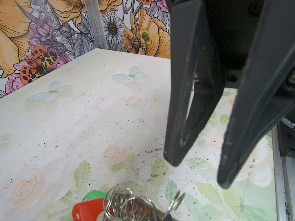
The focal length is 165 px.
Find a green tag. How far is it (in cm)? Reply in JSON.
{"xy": [92, 194], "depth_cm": 26.6}
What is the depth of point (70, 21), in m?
0.658
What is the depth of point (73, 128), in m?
0.380
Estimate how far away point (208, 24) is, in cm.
9.1
